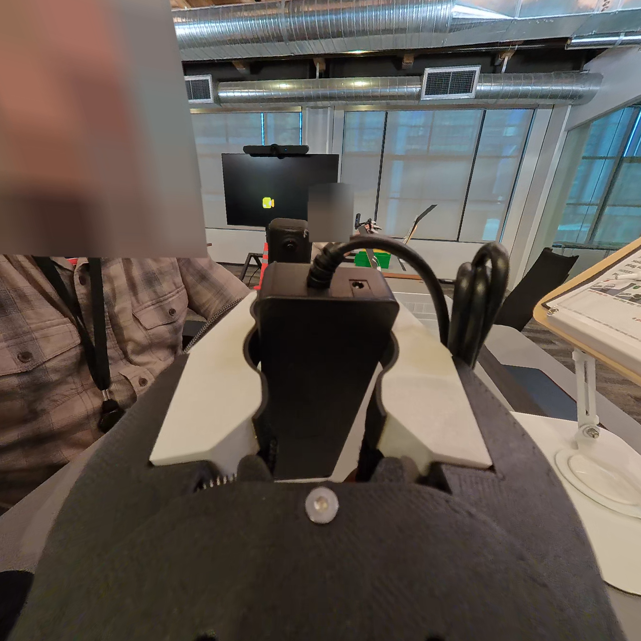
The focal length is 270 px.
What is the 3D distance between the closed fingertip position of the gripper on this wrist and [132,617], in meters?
0.13

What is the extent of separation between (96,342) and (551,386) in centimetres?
73.7

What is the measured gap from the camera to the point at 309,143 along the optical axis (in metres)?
4.59

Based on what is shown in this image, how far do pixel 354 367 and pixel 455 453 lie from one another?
50mm

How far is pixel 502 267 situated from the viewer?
7.9 centimetres

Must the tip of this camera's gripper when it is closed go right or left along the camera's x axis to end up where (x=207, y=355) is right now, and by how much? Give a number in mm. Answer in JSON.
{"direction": "left", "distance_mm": 38}

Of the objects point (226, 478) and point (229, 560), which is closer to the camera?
point (229, 560)

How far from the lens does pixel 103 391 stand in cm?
34.6

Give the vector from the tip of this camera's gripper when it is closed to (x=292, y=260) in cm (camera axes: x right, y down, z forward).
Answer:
(-3.0, -4.7, 12.8)

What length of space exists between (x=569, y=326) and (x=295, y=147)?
3.92m

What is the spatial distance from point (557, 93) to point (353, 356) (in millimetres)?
5462

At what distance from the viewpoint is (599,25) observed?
2.38 meters

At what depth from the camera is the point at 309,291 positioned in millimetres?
89

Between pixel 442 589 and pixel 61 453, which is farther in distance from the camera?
pixel 61 453

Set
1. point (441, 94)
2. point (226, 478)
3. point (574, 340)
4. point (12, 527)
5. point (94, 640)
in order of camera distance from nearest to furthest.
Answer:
point (94, 640)
point (226, 478)
point (12, 527)
point (574, 340)
point (441, 94)

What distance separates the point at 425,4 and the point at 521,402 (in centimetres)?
353.5

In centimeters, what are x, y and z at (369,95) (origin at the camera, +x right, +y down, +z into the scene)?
(69.0, -319.1, 382.2)

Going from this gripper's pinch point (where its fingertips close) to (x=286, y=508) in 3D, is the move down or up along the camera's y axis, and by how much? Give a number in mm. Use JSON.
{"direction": "down", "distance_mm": 49}

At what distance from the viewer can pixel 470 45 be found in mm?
3244

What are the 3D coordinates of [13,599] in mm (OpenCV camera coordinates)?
(-215, 196, 189)

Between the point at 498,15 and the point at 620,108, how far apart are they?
80.73 inches

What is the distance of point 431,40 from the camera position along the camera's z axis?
2.62 m

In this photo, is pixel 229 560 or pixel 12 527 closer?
pixel 229 560

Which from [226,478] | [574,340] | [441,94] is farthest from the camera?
[441,94]

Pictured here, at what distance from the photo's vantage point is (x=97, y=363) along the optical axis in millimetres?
332

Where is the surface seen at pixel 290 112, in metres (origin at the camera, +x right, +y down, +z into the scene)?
(-0.503, -3.537, 4.577)

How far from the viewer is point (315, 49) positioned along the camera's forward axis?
283.8 centimetres
